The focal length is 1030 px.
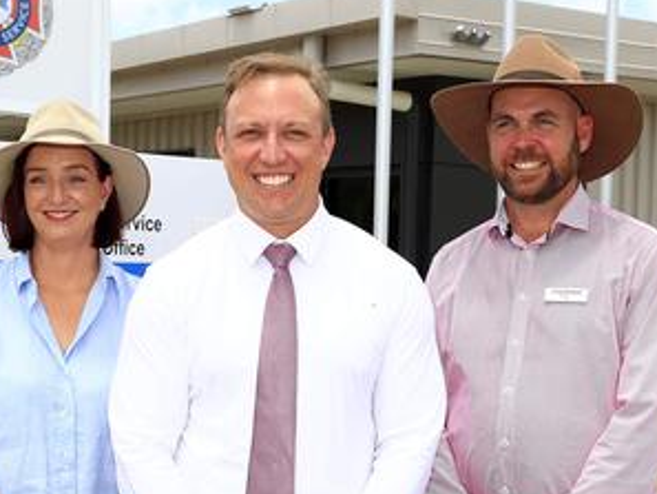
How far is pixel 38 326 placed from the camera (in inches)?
103

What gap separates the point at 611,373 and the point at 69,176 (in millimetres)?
1491

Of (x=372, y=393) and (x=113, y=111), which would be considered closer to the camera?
(x=372, y=393)

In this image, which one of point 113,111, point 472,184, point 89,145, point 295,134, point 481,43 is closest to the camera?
point 295,134

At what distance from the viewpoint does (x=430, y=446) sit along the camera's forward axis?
2.31 meters

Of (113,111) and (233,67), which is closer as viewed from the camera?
(233,67)

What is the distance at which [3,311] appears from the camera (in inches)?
103

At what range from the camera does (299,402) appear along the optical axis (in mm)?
2200

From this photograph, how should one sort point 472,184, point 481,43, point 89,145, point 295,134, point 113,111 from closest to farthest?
point 295,134
point 89,145
point 481,43
point 472,184
point 113,111

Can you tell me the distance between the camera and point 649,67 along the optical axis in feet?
39.1

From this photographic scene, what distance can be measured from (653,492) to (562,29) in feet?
30.5

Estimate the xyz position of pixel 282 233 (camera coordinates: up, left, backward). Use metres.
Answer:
(0.03, 0.10, -2.33)

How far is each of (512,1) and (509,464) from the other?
256 inches

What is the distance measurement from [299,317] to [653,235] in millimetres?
1056

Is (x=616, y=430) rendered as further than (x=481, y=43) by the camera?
No

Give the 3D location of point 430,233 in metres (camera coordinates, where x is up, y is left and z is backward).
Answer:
(0.15, -1.20, -12.15)

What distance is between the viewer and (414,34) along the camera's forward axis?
10259 millimetres

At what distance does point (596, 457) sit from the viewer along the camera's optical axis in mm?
2551

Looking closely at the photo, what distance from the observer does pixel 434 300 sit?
2911 millimetres

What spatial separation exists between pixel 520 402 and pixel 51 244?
50.6 inches

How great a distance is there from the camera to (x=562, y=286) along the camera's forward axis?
2704 millimetres

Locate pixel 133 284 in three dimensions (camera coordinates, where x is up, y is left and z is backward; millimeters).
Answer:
(-103, 532, -2831)

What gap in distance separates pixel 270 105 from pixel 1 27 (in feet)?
11.9
